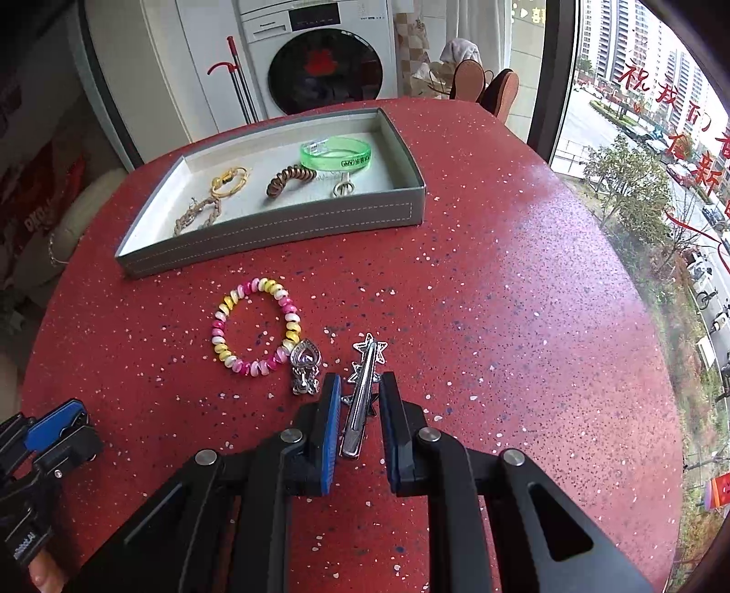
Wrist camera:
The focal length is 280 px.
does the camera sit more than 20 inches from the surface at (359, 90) yes
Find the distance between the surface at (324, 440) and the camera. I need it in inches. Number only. 3.0
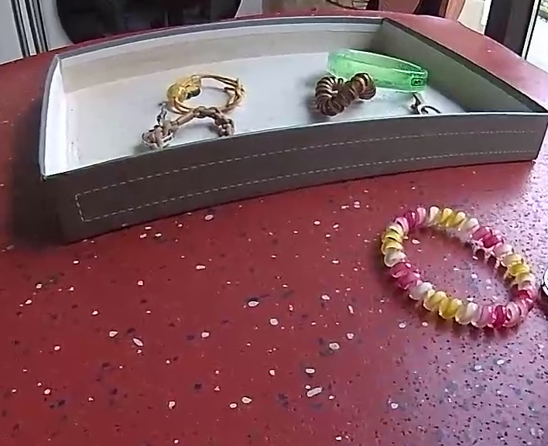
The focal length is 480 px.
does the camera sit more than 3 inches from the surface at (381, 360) yes
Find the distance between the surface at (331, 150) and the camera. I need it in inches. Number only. 9.0
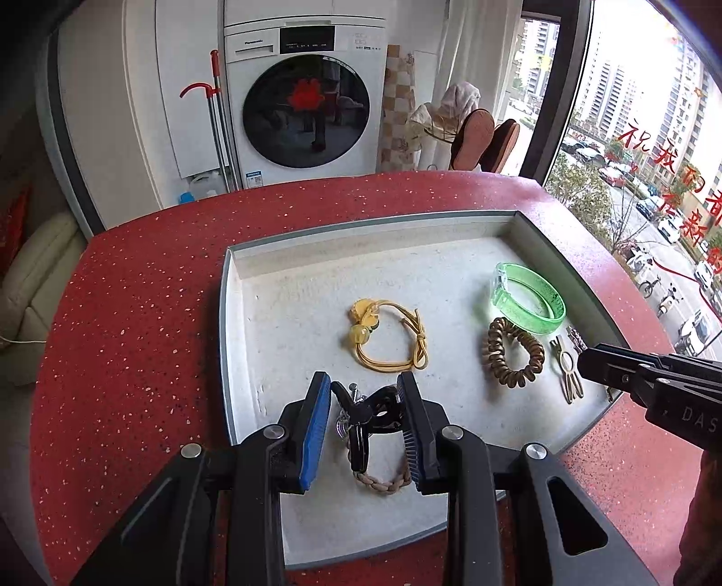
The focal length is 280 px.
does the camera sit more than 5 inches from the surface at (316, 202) yes
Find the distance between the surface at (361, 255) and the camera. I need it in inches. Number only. 9.3
